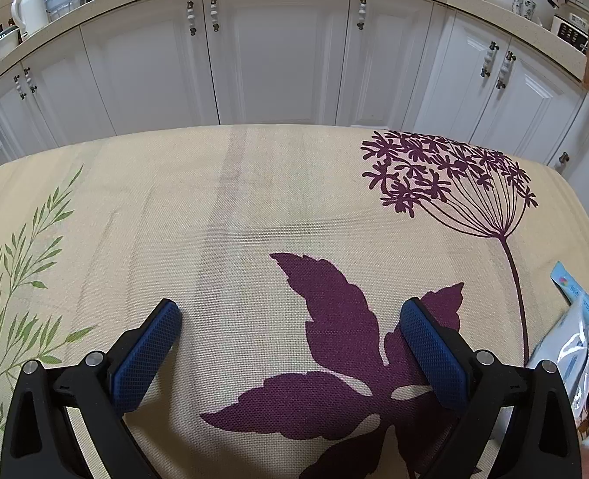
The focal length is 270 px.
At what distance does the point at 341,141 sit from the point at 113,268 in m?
0.169

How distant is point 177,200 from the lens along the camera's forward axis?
0.489ft

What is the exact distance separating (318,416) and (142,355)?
0.232ft

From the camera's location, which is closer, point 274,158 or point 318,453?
point 318,453

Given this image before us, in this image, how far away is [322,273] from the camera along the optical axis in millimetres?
126

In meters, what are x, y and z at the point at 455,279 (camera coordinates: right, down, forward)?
(0.086, 0.022, 0.124)

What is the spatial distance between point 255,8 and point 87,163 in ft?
2.395

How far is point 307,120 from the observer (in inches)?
37.75

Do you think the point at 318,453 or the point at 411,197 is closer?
the point at 318,453

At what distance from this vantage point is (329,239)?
0.136 metres

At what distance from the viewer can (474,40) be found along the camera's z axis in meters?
0.493

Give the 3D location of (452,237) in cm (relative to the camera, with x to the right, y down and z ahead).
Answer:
(9.2, 0.0, 13.8)

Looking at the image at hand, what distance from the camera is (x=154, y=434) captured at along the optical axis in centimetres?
8.0

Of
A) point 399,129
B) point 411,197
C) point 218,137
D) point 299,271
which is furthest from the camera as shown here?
point 399,129

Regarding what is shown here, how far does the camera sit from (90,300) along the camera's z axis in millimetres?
111

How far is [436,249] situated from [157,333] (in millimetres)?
142

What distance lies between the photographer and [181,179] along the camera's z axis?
0.159 m

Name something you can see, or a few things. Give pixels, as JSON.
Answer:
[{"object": "white kettle", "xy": [32, 8]}, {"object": "trash", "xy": [581, 338]}]
